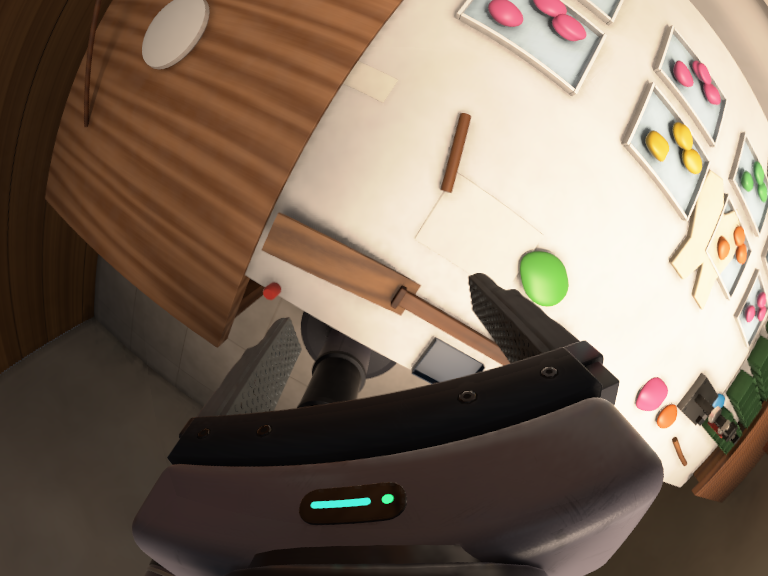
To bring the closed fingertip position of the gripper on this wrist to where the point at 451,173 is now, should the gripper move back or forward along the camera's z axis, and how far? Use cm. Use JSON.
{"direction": "forward", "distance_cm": 28.6}

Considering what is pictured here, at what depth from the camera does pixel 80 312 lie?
54.91 inches

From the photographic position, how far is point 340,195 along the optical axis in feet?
1.69

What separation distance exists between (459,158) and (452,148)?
0.02 metres

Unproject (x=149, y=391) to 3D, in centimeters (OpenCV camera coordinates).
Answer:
(-150.2, 66.3, 148.7)

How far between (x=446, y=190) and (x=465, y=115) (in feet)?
0.44

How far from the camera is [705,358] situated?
0.57 m

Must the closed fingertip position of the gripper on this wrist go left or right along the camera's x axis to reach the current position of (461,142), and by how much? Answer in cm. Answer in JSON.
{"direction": "right", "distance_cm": 12.9}

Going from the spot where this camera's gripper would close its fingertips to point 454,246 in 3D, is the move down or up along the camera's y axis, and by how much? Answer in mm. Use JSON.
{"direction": "up", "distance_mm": 89}

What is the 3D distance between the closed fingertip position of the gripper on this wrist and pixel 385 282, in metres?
0.36

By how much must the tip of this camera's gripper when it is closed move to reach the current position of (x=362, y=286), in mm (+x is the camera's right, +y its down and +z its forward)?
(-36, -19, 354)

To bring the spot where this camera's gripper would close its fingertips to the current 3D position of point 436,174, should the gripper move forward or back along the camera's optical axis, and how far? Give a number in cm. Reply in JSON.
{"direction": "forward", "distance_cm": 30.9}

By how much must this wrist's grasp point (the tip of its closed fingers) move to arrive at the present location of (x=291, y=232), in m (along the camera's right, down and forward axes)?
(-0.149, -0.107, 0.295)

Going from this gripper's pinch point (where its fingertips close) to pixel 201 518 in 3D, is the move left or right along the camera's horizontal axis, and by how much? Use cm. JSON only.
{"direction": "left", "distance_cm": 3.4}

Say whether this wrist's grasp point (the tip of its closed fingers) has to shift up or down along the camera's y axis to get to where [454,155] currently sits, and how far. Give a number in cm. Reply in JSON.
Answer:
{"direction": "up", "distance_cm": 23.3}

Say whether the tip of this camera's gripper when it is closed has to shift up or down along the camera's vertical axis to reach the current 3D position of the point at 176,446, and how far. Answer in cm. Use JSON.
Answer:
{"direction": "down", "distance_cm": 2.8}

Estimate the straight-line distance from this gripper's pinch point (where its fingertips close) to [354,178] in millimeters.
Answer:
384

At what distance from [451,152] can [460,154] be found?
1.5cm

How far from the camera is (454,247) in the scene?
528 millimetres

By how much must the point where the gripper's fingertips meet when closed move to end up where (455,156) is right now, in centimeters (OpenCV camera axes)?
(11.9, -23.1, 27.7)
